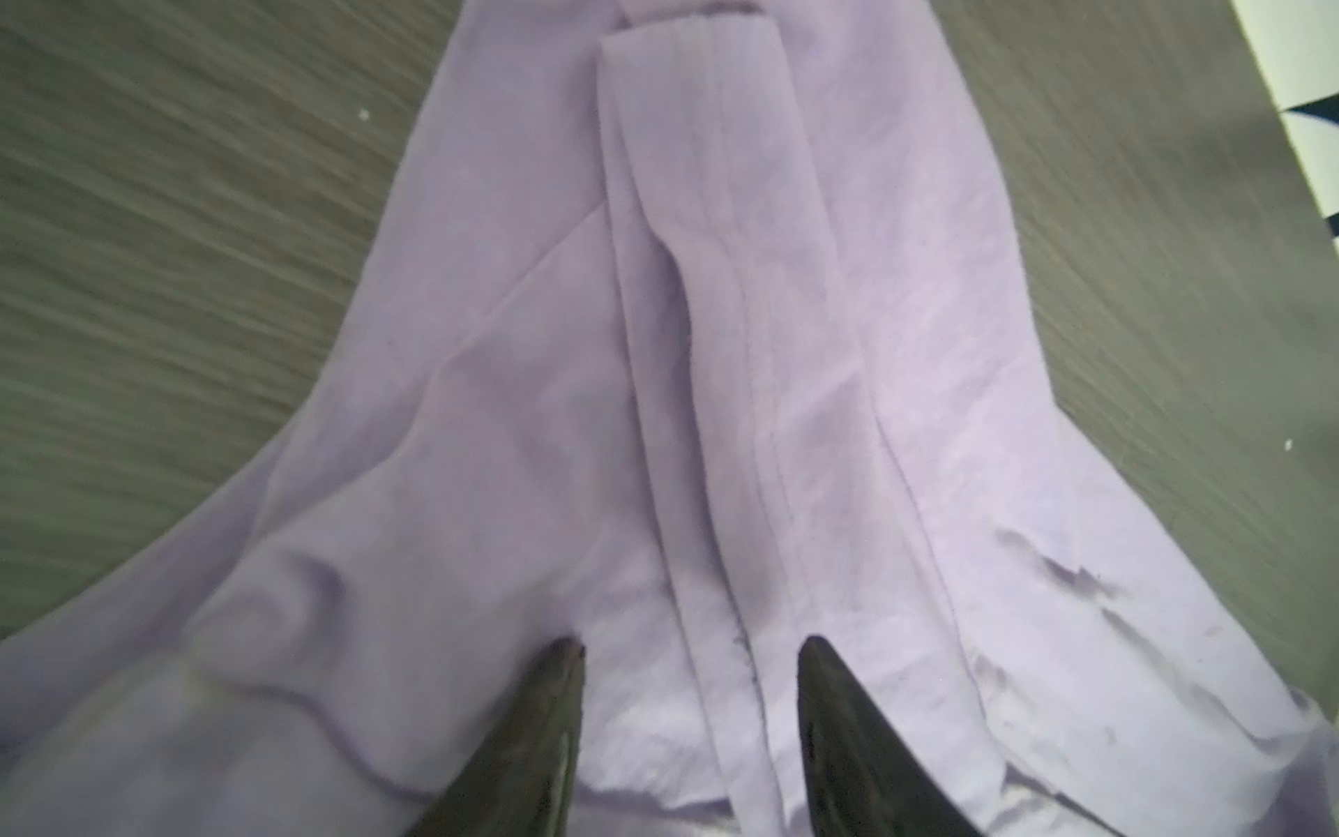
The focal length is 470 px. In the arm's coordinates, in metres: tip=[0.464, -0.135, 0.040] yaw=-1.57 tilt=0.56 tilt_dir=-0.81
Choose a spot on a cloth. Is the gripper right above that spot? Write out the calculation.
Cloth: pixel (681, 423)
Spot straight below the gripper: (657, 634)
Gap right in the picture ≈ 0.007 m
Gap up in the picture ≈ 0.045 m
Picture right, in the arm's axes = (cos(yaw), sin(yaw)) = (cos(-1.57), sin(-1.57)) = (0.001, -1.000)
Picture up, in the arm's axes = (-sin(yaw), cos(yaw)) = (1.000, 0.001)
Move = gap right · picture right + gap up · picture up = 0.007 · (0.001, -1.000) + 0.045 · (1.000, 0.001) = (0.045, -0.007) m
Target = tip + move = (0.464, -0.135) + (0.045, -0.007) = (0.509, -0.142) m
Distance to move = √(0.045² + (-0.007)²) = 0.046 m
Lined up (within 0.02 m)? 0.046 ≥ 0.02, so no
